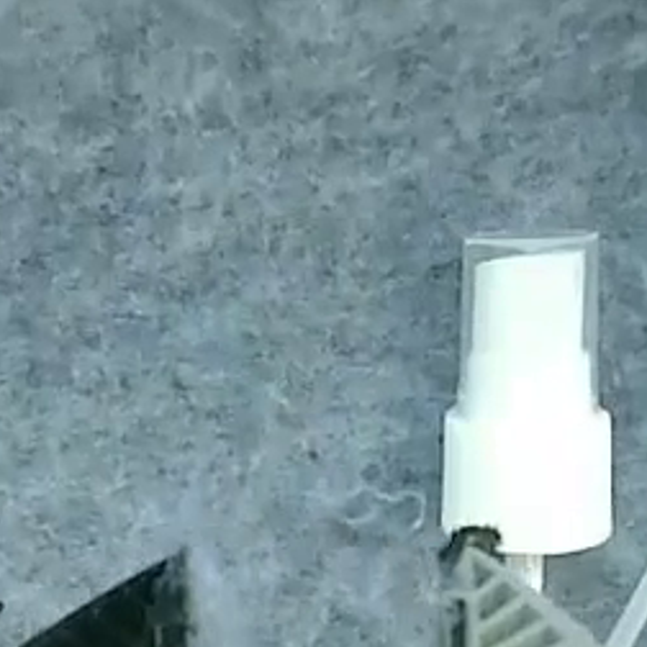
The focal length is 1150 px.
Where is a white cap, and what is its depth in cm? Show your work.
Location: (527, 430)
Edge pixels: (460, 395), (596, 395)
Apparent size = 596 - 460 = 136 px
Physical size ~ 1.8 cm
Distance = focal length * physical size / apparent size = 1150 * 1.8 / 136 = 15.2 cm
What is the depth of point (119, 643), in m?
0.122
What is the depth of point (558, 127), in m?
0.158
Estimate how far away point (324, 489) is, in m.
0.176
